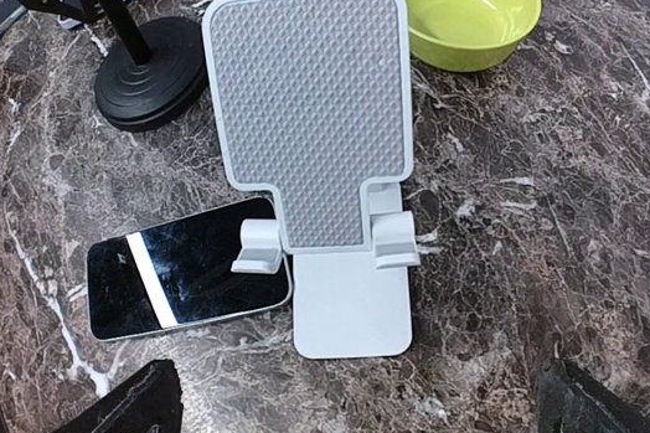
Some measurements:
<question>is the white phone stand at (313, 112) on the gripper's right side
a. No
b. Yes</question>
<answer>a</answer>
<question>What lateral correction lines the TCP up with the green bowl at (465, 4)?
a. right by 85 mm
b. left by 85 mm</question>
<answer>a</answer>
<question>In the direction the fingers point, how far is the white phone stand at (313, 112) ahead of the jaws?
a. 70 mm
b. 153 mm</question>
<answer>a</answer>
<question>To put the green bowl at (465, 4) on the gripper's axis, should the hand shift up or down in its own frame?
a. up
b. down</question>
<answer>a</answer>
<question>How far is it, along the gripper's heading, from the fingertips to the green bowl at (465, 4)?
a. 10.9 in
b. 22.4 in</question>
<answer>a</answer>
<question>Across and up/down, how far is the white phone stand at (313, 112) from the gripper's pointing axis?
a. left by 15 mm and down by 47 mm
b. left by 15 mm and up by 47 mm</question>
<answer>b</answer>
